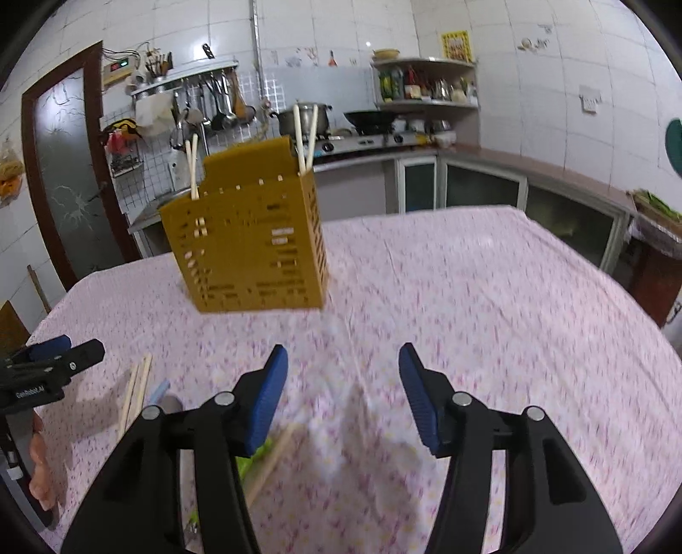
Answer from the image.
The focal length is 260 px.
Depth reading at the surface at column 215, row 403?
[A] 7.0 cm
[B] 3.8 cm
A

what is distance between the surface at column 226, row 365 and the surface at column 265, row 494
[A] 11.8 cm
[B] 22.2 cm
A

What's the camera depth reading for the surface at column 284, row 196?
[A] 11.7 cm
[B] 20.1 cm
B

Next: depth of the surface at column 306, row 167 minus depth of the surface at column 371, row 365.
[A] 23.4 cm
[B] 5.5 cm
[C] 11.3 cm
B

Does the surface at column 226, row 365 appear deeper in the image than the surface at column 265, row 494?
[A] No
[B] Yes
B

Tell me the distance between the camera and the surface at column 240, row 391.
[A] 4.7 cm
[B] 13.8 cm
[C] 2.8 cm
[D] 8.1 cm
D

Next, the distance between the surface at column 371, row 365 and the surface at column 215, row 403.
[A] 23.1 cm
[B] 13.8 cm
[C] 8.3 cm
B

